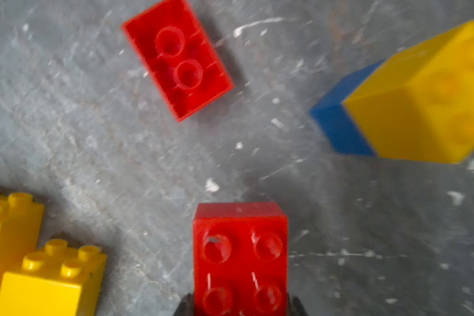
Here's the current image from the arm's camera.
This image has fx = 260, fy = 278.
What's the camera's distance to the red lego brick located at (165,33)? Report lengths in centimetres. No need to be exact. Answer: Estimated at 12cm.
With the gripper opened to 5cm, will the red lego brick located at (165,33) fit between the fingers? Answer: yes
